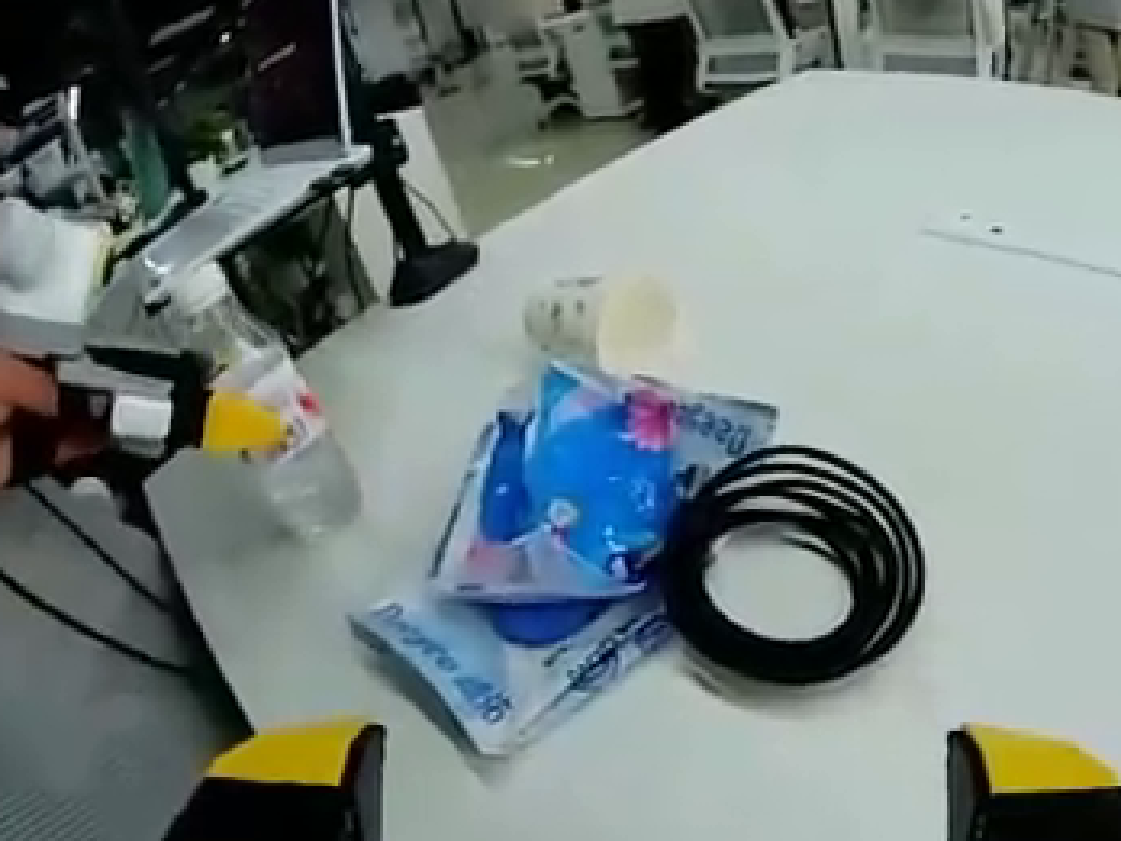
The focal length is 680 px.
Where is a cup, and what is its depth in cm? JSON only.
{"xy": [610, 323], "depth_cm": 40.4}
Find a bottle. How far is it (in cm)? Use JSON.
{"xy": [310, 484], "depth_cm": 35.4}
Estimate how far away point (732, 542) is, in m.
0.311
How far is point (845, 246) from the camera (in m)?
0.525
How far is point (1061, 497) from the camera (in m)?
0.283
